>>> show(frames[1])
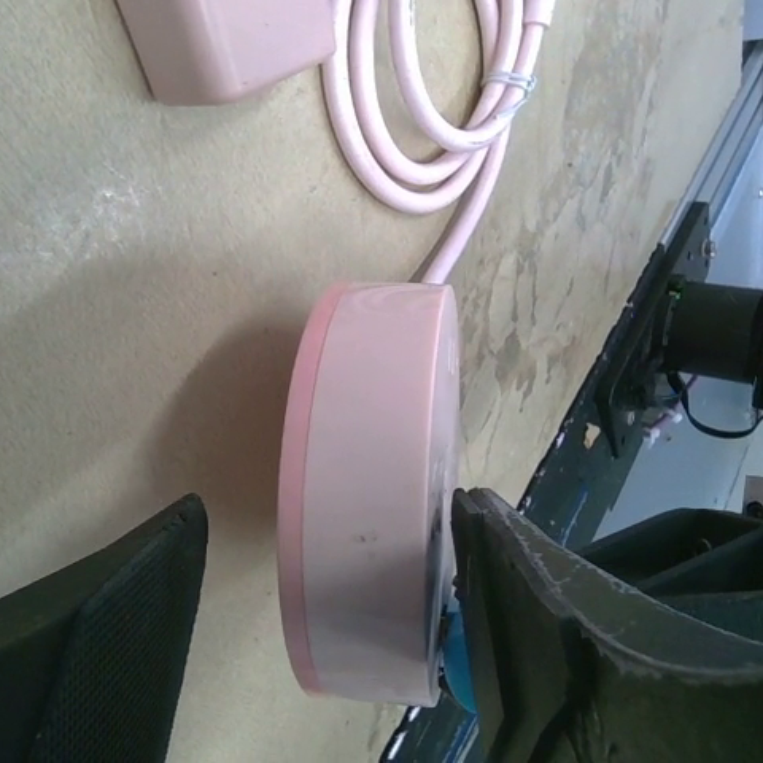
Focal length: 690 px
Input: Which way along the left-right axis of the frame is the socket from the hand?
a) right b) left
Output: b) left
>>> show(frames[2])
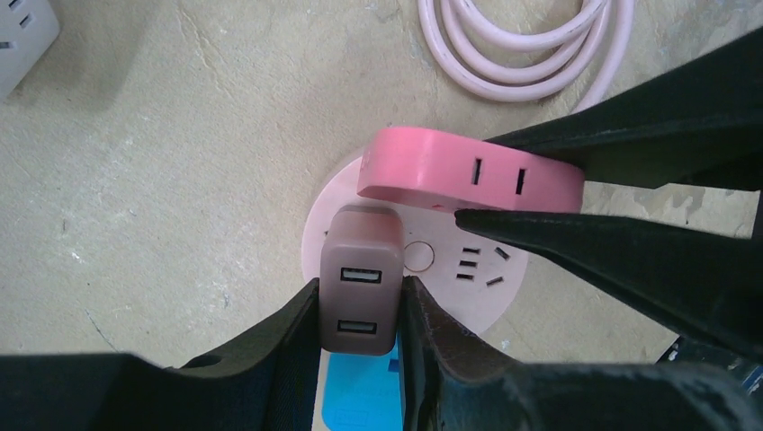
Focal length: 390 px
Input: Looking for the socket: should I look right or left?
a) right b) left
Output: b) left
